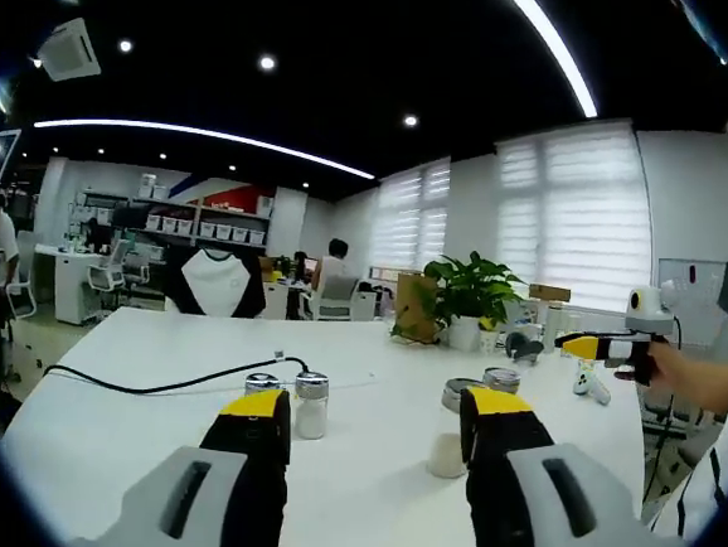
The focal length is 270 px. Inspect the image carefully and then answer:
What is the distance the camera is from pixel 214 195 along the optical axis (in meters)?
4.496

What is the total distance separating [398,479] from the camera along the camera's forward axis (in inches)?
9.37

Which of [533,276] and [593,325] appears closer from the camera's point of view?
[593,325]

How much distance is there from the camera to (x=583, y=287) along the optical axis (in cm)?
170.2

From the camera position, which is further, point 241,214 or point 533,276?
point 241,214

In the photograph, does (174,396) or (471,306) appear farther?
(471,306)

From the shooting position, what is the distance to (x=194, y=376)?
399 millimetres

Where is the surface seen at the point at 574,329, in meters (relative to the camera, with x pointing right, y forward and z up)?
(0.850, 0.803, -0.228)

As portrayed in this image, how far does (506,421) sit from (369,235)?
4.666 metres

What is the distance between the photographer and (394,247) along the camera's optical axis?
404.8 cm

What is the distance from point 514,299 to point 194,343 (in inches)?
39.92

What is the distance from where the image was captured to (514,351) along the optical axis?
2.670ft

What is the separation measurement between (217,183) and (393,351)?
206.55 inches

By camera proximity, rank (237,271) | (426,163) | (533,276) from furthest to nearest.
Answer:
1. (426,163)
2. (533,276)
3. (237,271)

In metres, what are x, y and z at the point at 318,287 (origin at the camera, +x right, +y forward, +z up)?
(-0.486, 2.764, -0.152)

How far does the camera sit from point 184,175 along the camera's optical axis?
4155mm

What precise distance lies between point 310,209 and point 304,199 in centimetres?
28.8

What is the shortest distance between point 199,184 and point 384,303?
426.9cm

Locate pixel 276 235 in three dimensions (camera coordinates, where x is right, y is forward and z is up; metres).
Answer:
(-1.726, 4.980, 0.753)

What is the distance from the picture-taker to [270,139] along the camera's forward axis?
3616mm

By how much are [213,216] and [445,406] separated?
5199 millimetres

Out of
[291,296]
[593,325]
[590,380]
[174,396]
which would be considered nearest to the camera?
[174,396]

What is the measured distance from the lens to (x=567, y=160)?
6.038 ft
